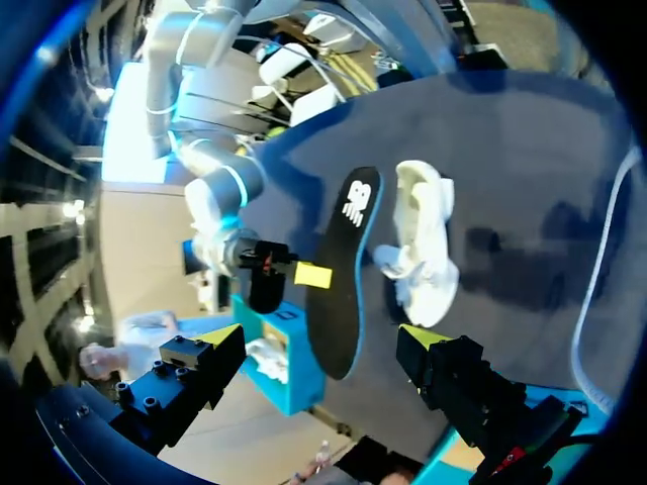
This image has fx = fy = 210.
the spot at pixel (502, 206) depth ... 26.9cm.
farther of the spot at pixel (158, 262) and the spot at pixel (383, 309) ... The spot at pixel (158, 262).
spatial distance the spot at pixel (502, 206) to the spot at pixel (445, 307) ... 20.9cm.
